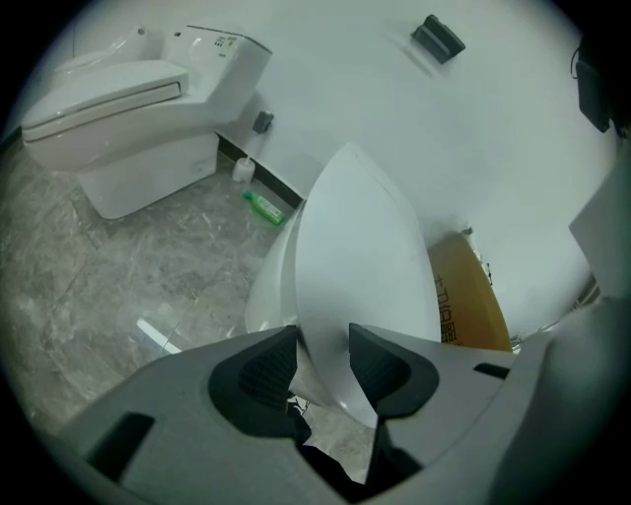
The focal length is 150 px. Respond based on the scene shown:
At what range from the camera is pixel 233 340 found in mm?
63

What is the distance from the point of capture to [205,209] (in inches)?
20.69

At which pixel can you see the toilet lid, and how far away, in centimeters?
[355, 256], 14.4 centimeters

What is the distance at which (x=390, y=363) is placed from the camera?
0.055 meters

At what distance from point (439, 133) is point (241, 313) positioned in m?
1.034

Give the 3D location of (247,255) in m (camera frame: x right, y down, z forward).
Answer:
(-0.295, 0.012, 0.563)

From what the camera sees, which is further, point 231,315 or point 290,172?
point 290,172

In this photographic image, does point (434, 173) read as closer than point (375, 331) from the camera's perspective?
No

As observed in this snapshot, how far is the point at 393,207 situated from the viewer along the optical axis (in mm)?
330

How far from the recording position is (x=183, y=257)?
1.341 ft

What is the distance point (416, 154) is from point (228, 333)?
99.0cm

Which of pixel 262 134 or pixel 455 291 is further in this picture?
pixel 262 134

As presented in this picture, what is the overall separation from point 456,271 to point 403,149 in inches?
23.82

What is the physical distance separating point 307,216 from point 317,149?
657 millimetres

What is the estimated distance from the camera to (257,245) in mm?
611

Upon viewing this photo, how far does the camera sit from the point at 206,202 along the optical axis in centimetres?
53.9

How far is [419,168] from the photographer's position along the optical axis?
0.543 m

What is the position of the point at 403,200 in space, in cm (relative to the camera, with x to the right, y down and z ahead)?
(29.3, -18.7, 47.8)
